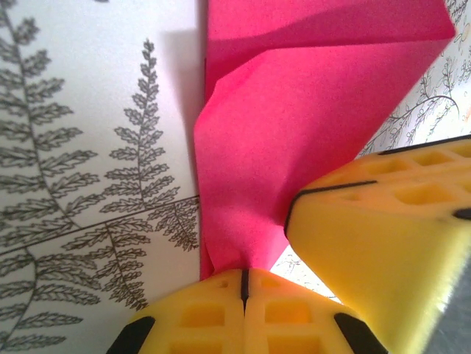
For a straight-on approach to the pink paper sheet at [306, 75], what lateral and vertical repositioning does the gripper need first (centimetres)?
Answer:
right by 1.5 cm and up by 6.4 cm
